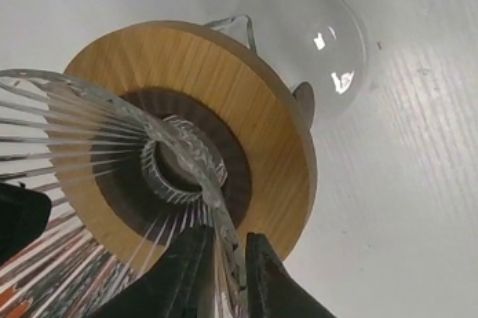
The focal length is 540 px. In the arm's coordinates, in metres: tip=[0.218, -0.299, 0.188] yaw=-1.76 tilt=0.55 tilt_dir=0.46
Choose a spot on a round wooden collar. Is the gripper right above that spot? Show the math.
Round wooden collar: pixel (183, 57)
Going straight down, the gripper lands at: (270, 191)
Gap right in the picture ≈ -0.029 m
Gap up in the picture ≈ 0.040 m
Picture right, in the arm's axes = (cos(yaw), sin(yaw)) = (cos(-1.76), sin(-1.76)) = (-0.188, -0.982)
Picture up, in the arm's axes = (-sin(yaw), cos(yaw)) = (0.982, -0.188)
Move = gap right · picture right + gap up · picture up = -0.029 · (-0.188, -0.982) + 0.040 · (0.982, -0.188) = (0.045, 0.021) m
New position = tip + move = (0.218, -0.299) + (0.045, 0.021) = (0.263, -0.278) m
Distance to move = √(0.045² + 0.021²) = 0.050 m
Lined up (within 0.02 m)? 0.050 ≥ 0.02, so no
